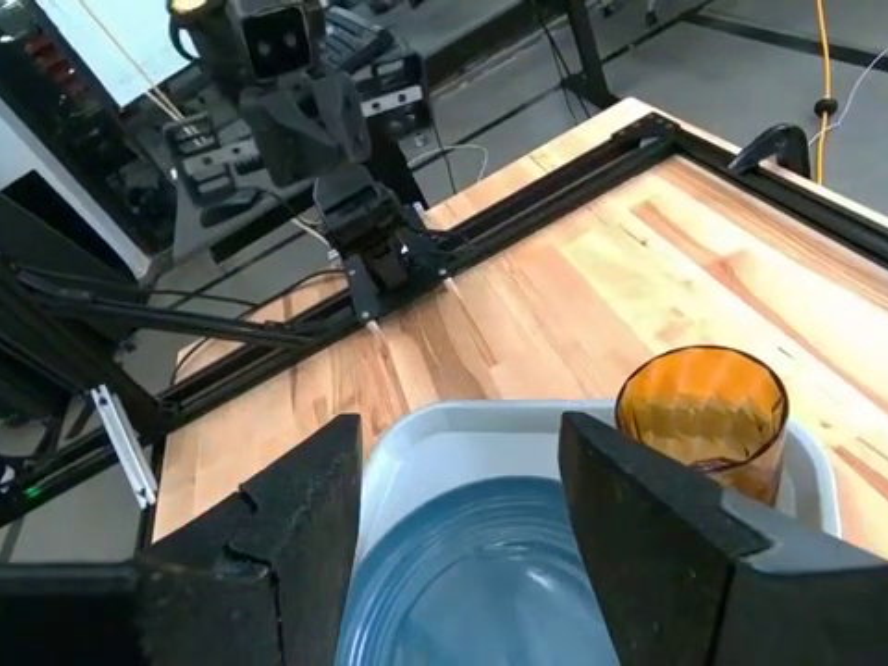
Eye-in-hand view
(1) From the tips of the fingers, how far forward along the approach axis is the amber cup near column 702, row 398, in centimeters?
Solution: 24.9 centimeters
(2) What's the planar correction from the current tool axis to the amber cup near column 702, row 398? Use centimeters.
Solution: Right: 17.6 centimeters, down: 11.7 centimeters
